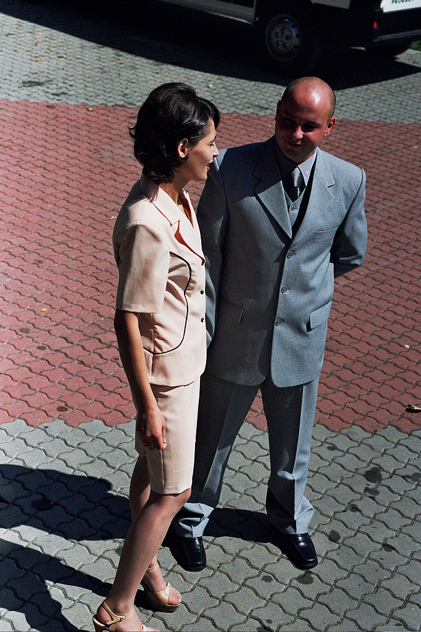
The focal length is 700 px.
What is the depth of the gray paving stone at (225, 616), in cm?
310.0
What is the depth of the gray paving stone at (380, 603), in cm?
322.7
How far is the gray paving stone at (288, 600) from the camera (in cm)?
319.7
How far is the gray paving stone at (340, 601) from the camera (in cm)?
320.9
